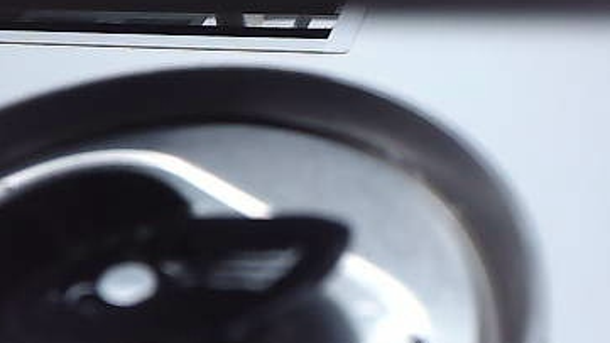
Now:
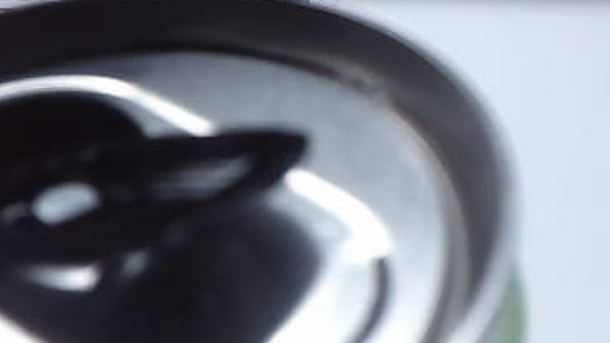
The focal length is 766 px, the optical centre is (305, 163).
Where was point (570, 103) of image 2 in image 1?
[591, 133]
